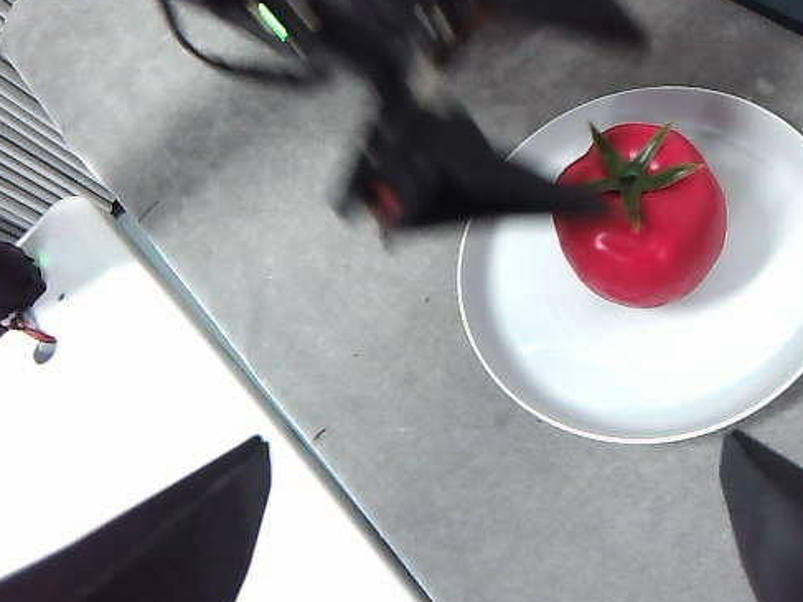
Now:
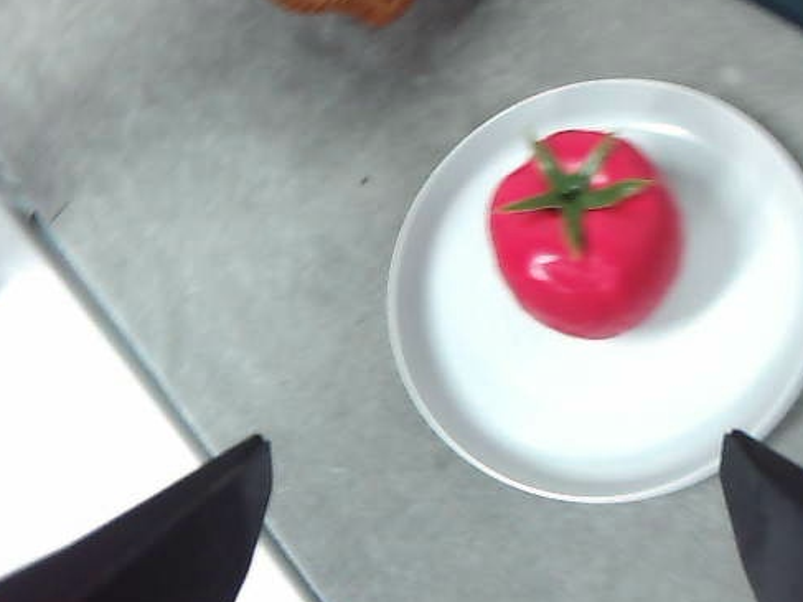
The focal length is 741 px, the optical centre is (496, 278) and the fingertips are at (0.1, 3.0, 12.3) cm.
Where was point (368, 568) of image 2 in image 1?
[433, 514]
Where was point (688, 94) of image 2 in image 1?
[727, 100]
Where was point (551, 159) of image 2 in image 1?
[612, 148]
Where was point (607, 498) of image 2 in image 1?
[655, 440]
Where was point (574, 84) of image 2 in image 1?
[624, 92]
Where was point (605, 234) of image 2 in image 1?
[659, 211]
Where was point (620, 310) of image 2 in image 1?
[671, 280]
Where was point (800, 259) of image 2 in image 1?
out of view
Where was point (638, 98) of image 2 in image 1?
[683, 102]
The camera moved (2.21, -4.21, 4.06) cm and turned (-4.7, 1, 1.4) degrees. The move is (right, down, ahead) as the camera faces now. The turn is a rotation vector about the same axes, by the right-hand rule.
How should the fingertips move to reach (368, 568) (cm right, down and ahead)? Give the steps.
Match in image 1: (433, 514)
Lens distortion: small
With the camera's turn undone = (433, 514) rotated by (4.7, -1, -1.4) degrees = (426, 451)
Shift in y = 451 − 568 = -117 px
Pixels from centre = 451 − 278 = 173 px
Depth = (focal length × move down − pixels from centre × move ahead) / shift = (741 × (-4.21) − 173 × 4.06) / (-117) = (-3119.61 − 702.38) / (-117) = -3821.99 / (-117) = 32.7 cm
Right of the camera = (x − centre x) × depth / focal length = (368 − 496) × 32.7 / 741 = -5.6 cm
Down from the camera = (y − centre y) × depth / focal length = (568 − 278) × 32.7 / 741 = 12.8 cm
From the fingertips = (right, down, depth) − fingertips = (-5.6, 12.8, 32.7) − (0.1, 3.0, 12.3) = (-5.7, 9.8, 20.4) cm
Is that point where the fingertips would close? no
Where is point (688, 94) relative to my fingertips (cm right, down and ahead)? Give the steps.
Match in image 1: (727, 100)
Lens distortion: small
With the camera's turn undone = (727, 100) rotated by (4.7, -1, -1.4) degrees = (713, 30)
Shift in y = 30 − 94 = -64 px
Pixels from centre = 30 − 278 = -248 px
Depth = (focal length × move down − pixels from centre × move ahead) / shift = (741 × (-4.21) − (-248) × 4.06) / (-64) = (-3119.61 − (-1006.88)) / (-64) = -2112.73 / (-64) = 33.0 cm
Right of the camera = (x − centre x) × depth / focal length = (688 − 496) × 33.0 / 741 = 8.6 cm
Down from the camera = (y − centre y) × depth / focal length = (94 − 278) × 33.0 / 741 = -8.2 cm
From the fingertips = (right, down, depth) − fingertips = (8.6, -8.2, 33.0) − (0.1, 3.0, 12.3) = (8.5, -11.2, 20.7) cm
Is that point where the fingertips would close? no
